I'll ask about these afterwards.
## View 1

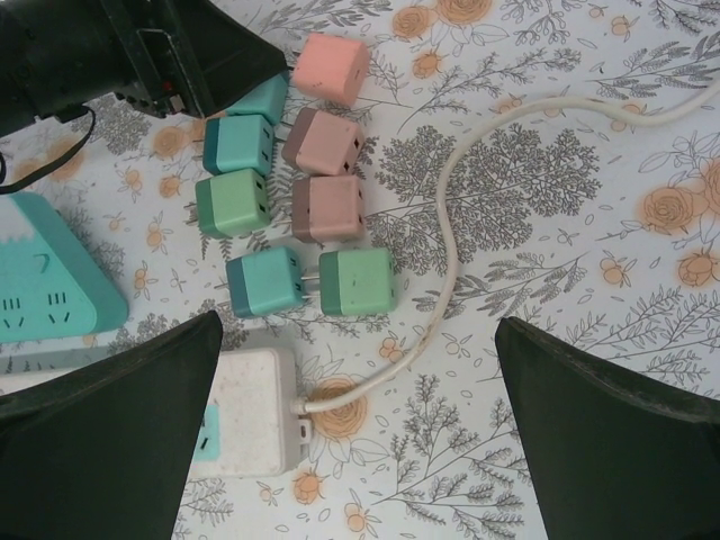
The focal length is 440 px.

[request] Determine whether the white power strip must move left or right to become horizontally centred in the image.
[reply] Right.
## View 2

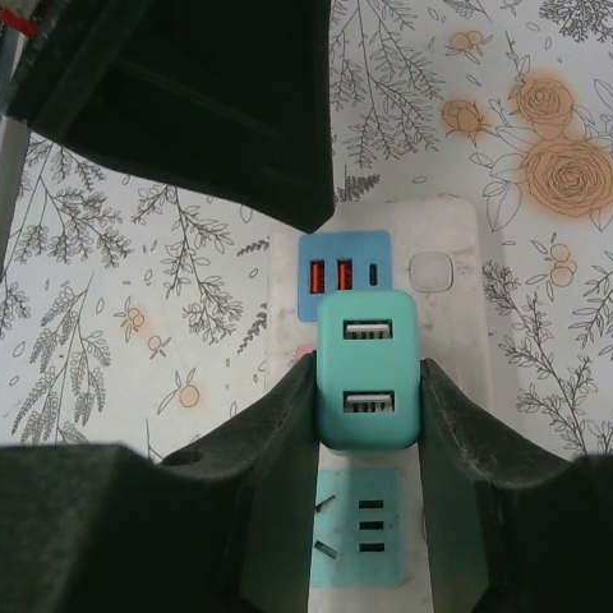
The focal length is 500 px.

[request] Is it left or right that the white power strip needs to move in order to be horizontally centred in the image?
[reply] Left.
